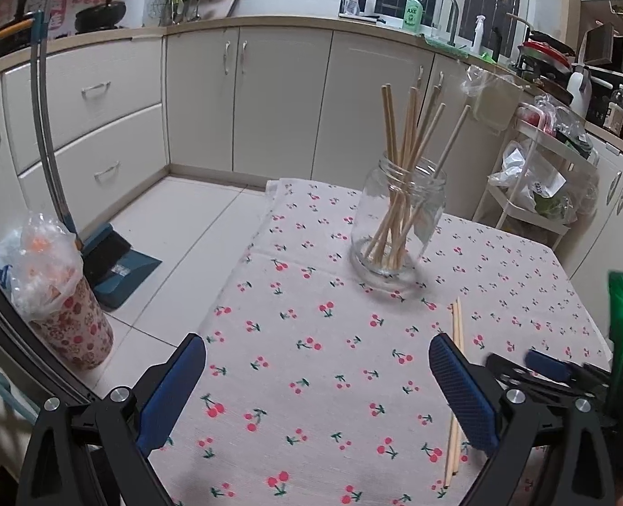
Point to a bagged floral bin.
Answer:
(59, 308)

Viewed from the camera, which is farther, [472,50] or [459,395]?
[472,50]

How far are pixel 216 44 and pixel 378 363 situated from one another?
1216 millimetres

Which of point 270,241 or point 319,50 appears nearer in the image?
point 270,241

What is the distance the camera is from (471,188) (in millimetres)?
988

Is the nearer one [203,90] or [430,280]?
[430,280]

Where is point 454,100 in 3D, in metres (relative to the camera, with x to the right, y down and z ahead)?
(0.518, -0.559, 0.814)

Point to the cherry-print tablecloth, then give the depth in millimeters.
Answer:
(318, 371), 198 millimeters

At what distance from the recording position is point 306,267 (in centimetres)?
28.4

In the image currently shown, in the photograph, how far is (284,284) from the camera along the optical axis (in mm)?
261

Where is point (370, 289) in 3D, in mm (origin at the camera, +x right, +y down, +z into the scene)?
(59, 37, 274)

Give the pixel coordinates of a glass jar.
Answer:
[397,221]

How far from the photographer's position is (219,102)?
102.1 centimetres

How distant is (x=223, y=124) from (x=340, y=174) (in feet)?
1.829

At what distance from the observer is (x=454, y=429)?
16.4cm

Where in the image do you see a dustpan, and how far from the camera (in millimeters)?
(114, 262), 655 millimeters

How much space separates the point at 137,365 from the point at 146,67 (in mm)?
1125

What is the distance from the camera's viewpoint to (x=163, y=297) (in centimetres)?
74.6

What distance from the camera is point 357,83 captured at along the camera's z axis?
88.1 cm

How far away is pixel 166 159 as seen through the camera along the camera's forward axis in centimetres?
122.8

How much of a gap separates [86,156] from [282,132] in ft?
2.577
